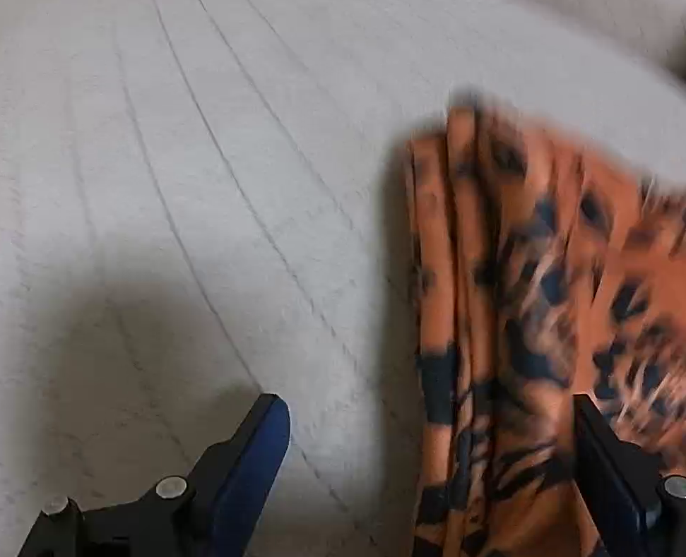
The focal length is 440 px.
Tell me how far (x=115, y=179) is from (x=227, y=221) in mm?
58

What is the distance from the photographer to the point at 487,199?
0.142 metres

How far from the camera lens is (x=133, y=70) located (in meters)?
0.207

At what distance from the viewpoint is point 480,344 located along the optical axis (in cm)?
12.2

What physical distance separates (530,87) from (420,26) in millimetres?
99

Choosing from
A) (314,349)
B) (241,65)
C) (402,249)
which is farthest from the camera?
(241,65)

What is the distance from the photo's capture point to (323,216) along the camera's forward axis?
0.594 ft

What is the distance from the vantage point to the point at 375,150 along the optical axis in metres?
0.208

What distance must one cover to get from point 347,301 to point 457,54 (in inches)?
8.99

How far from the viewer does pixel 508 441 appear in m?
0.103

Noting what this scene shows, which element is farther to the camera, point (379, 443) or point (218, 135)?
point (218, 135)

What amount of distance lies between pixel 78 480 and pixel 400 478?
10.6cm

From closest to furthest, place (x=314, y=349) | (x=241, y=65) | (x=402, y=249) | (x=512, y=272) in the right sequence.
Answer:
1. (x=512, y=272)
2. (x=314, y=349)
3. (x=402, y=249)
4. (x=241, y=65)

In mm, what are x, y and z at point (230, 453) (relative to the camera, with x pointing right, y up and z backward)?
(-25, -37, -86)

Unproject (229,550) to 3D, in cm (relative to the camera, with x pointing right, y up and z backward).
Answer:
(-2.4, -5.2, -7.1)

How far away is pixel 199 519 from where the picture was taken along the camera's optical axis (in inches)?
2.70

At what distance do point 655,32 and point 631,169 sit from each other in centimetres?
33.9

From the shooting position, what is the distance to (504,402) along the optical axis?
0.109 metres

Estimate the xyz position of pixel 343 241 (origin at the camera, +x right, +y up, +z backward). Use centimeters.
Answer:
(0.0, 1.5, -17.6)

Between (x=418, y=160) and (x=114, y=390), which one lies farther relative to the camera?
(x=418, y=160)

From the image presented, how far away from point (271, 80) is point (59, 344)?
0.170 meters

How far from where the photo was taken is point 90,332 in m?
0.135
